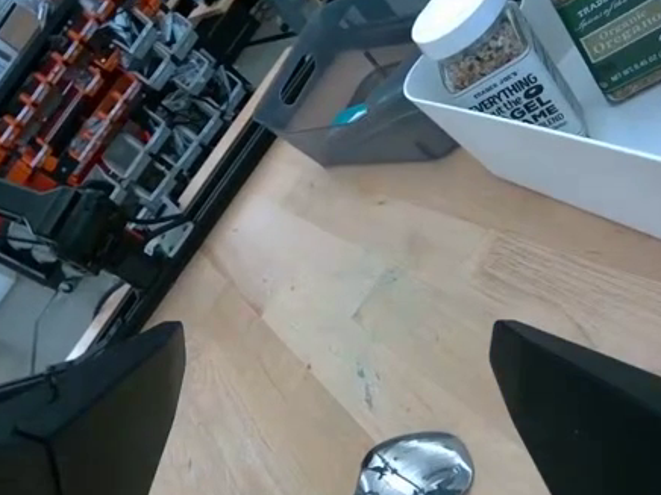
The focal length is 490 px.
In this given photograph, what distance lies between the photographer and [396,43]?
477 millimetres

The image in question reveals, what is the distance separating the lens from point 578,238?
0.853 ft

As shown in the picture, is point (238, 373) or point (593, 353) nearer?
point (593, 353)

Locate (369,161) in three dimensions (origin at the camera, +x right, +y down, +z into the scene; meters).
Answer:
(0.032, -0.074, 0.424)

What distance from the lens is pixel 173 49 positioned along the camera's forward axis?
194.8cm

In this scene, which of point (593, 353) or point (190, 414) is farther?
point (190, 414)

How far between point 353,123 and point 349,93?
15.4 cm

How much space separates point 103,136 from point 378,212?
192.9 cm

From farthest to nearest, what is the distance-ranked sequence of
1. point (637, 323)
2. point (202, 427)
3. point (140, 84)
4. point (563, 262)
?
point (140, 84)
point (202, 427)
point (563, 262)
point (637, 323)

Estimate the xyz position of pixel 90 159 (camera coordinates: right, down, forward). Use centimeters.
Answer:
(-102.8, -37.6, 201.3)

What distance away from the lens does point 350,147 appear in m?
0.416

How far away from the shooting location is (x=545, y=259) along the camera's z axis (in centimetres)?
26.7

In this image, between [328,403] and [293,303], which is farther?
[293,303]

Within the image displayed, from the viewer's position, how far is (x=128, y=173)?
2040mm

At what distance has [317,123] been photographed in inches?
19.37

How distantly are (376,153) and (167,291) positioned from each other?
329 mm

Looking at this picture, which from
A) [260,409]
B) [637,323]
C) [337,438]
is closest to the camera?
[637,323]

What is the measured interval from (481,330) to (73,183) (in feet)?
7.047

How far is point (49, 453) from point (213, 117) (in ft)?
7.256

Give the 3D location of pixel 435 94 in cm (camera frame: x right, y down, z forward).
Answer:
(6.0, -8.8, 29.0)

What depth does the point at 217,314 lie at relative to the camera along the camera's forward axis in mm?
477

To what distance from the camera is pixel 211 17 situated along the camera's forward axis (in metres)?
2.048

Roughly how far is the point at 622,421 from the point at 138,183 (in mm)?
2219
